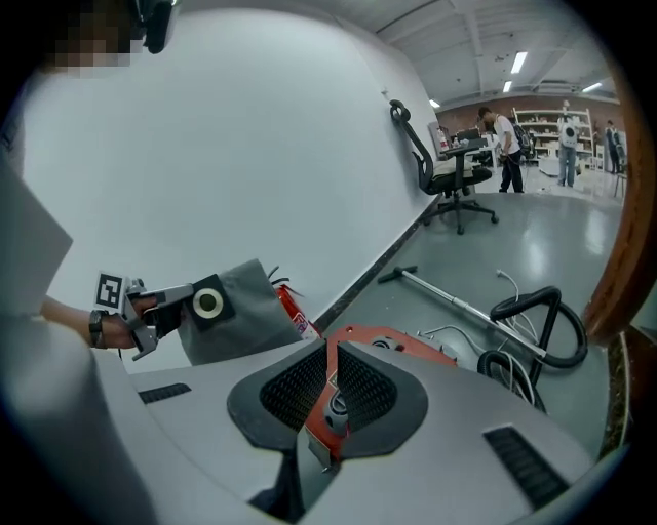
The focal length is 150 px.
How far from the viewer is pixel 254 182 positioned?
1.723 ft

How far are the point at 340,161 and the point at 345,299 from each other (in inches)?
30.43

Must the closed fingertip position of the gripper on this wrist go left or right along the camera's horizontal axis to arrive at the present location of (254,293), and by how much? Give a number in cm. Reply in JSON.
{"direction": "left", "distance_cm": 14.9}

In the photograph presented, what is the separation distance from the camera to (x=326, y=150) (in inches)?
27.06

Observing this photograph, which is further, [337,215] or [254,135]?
[337,215]

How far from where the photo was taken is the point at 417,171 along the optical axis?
1.256m

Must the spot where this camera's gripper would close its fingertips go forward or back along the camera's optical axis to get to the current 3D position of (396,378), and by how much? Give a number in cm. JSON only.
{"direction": "back", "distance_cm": 4.8}

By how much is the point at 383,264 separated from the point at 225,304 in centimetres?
97.1

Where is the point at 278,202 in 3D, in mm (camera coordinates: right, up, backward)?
(-219, 250, -597)

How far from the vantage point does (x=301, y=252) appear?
69.0 centimetres

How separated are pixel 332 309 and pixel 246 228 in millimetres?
581

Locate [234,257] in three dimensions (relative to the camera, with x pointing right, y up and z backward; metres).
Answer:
(-0.365, 0.018, -0.526)

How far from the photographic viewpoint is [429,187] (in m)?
1.035

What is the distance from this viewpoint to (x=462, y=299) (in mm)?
595

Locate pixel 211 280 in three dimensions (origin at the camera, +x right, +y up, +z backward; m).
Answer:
(-0.230, -0.034, -0.253)

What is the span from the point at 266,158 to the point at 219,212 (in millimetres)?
289

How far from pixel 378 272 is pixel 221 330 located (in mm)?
939

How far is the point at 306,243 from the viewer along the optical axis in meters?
0.699

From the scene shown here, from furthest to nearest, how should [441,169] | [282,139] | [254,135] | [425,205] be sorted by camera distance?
[425,205] → [441,169] → [282,139] → [254,135]

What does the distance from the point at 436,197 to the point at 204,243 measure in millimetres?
2260

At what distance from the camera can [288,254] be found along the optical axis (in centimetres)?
65.5

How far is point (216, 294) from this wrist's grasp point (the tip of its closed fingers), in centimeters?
25.9

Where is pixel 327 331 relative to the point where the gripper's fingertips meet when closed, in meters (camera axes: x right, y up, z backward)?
(-0.013, -0.322, -0.689)

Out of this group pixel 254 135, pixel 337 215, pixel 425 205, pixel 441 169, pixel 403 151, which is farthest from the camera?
pixel 425 205

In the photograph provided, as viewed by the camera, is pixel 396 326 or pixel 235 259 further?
pixel 396 326

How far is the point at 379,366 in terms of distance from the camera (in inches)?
2.73

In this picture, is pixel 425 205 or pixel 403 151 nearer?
pixel 403 151
